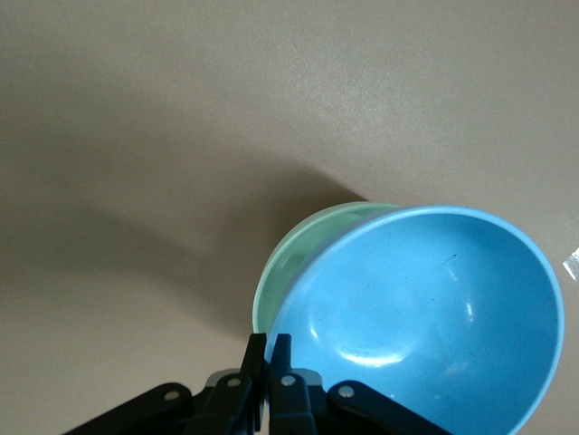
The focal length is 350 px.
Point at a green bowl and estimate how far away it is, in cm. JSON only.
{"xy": [317, 228], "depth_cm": 20.9}
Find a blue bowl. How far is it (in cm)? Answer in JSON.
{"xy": [431, 305], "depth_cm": 18.0}
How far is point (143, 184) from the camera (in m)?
0.22
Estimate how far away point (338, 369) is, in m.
0.18
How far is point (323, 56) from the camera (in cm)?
21.4
